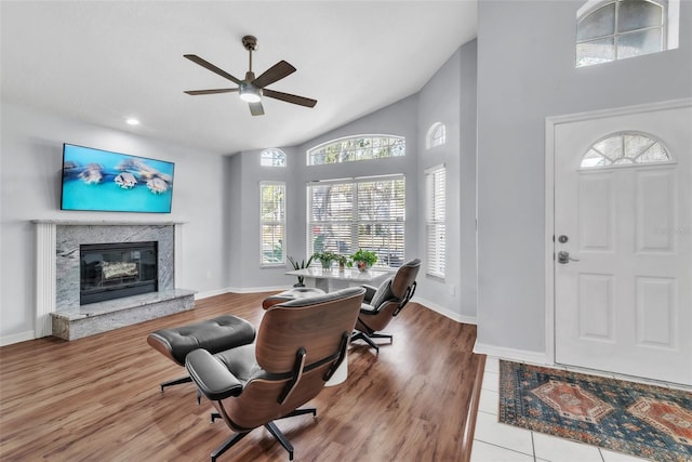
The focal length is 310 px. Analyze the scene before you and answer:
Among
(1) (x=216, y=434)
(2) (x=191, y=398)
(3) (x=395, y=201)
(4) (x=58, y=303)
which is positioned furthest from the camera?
(3) (x=395, y=201)

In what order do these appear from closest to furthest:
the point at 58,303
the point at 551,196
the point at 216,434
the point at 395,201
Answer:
the point at 216,434 → the point at 551,196 → the point at 58,303 → the point at 395,201

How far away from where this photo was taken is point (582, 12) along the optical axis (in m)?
2.73

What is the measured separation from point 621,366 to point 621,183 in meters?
1.51

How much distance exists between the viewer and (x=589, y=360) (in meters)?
2.66

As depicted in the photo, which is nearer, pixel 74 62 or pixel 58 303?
pixel 74 62

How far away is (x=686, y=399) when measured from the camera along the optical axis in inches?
86.8

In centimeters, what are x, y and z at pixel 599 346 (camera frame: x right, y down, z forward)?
(215, 98, 263)

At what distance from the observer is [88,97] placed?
3.56 m

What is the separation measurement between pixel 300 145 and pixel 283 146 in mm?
336

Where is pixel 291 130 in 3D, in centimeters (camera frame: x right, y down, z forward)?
(-97, -178, 550)

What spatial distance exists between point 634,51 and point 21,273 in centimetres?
660

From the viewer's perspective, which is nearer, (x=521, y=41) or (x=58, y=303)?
(x=521, y=41)

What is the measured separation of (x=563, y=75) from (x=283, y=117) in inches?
143

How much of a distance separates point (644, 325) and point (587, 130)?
65.6 inches

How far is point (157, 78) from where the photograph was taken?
3.38 metres

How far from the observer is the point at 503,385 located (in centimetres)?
242

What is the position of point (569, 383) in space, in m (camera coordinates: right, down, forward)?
(1.75, 1.19, 2.43)

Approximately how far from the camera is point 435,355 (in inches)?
123

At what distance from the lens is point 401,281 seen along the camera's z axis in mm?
3037

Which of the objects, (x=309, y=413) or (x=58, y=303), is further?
(x=58, y=303)

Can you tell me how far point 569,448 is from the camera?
5.68ft

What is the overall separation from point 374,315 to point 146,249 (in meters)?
3.95
